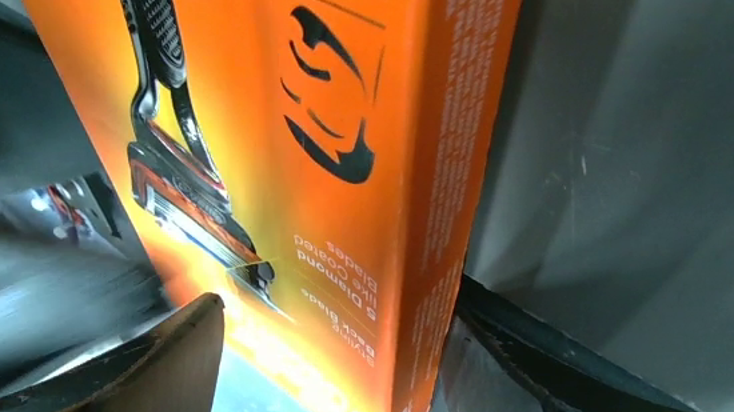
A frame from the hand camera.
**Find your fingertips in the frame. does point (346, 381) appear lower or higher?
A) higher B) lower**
B

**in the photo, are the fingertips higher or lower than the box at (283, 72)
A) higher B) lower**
B

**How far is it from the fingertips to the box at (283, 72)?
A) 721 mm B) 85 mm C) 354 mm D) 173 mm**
B

